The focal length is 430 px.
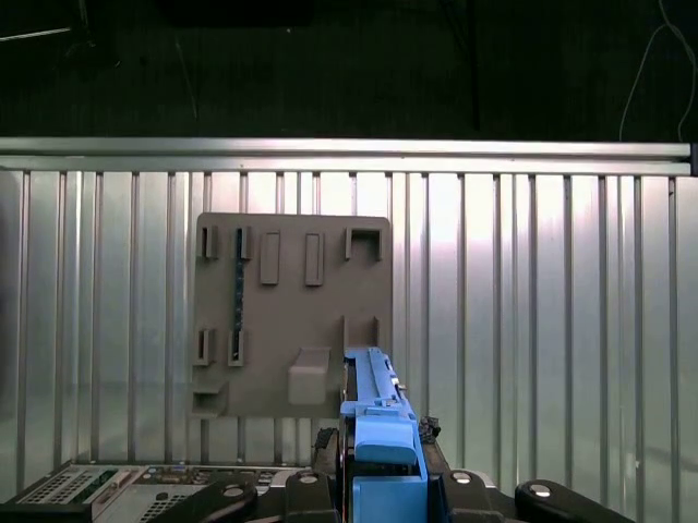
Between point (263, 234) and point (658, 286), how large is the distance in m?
0.439

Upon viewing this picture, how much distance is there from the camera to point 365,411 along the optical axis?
0.470ft

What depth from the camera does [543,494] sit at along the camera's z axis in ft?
0.337

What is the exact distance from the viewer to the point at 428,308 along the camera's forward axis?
1.548ft

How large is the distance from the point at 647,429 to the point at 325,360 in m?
0.377

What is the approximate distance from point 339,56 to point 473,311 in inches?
42.60

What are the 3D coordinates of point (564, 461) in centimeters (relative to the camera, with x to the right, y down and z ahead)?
(23.7, 21.5, 47.0)

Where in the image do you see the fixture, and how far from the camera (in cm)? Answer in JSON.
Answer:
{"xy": [289, 295], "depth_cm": 45.8}

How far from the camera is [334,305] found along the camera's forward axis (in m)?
0.459

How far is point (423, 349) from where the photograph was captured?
47.1cm

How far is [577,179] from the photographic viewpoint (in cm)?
47.8

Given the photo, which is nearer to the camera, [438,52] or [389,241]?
[389,241]

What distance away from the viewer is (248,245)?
451 mm

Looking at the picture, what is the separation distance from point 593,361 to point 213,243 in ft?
1.417

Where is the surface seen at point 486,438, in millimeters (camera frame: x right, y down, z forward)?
(151, 188, 469)

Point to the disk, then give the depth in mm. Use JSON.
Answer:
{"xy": [373, 404], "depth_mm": 154}

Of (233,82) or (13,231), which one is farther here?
(233,82)

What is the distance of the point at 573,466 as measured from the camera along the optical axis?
470 millimetres

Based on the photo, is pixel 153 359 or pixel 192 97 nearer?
pixel 153 359
